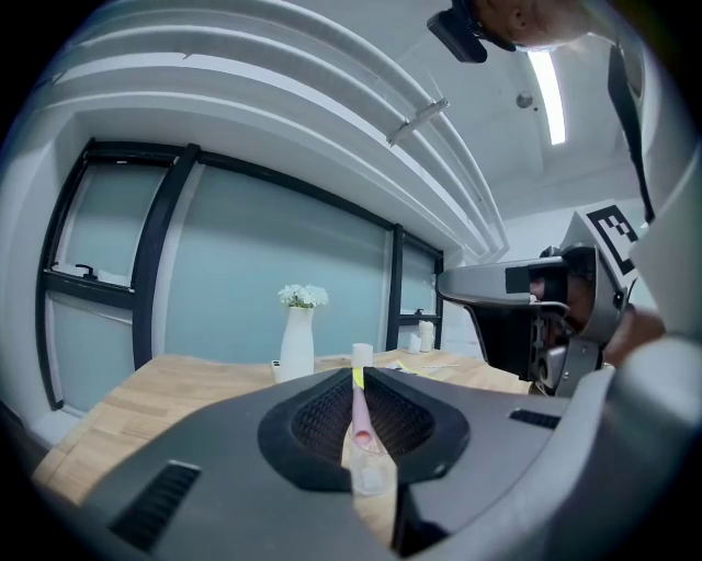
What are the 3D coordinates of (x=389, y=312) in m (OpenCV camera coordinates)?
(0.316, 0.260, 1.376)

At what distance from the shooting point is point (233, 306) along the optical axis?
0.770m

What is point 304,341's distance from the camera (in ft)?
1.308

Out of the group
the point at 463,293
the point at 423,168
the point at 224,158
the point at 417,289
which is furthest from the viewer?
the point at 417,289

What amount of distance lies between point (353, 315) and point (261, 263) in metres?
0.725

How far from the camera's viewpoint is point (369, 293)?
132.2 cm

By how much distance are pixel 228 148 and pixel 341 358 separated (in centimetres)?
128.3

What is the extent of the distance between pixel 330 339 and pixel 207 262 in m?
0.880

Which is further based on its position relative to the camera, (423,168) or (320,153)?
(423,168)

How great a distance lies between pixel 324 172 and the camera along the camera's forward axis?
90.2 centimetres

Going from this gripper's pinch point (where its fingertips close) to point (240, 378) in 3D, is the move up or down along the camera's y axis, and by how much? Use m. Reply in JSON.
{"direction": "down", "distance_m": 0.232}

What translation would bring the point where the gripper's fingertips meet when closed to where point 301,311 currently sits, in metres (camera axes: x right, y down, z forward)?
(-0.133, 0.018, 0.278)

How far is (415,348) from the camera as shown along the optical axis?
854 millimetres

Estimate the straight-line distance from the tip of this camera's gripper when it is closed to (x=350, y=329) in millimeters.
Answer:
1126

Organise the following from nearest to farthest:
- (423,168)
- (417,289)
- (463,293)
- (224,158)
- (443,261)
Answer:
(463,293), (224,158), (423,168), (417,289), (443,261)

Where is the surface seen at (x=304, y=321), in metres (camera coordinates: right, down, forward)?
(-0.122, 0.099, 0.400)

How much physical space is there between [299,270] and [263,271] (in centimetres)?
22.0

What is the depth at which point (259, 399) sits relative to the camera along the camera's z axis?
0.064 metres

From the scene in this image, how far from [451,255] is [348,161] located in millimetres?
1655

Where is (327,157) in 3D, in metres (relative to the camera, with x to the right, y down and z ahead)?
(-0.140, -0.695, 0.782)

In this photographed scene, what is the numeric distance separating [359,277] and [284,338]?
3.043ft

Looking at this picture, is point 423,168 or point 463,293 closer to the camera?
point 463,293

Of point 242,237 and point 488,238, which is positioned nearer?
point 242,237

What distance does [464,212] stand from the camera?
1.391 metres

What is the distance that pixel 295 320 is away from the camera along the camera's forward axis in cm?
39.1

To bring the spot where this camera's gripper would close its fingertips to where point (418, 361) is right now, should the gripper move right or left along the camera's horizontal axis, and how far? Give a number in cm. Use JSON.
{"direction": "right", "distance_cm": 31.2}

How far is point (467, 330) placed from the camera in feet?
3.972
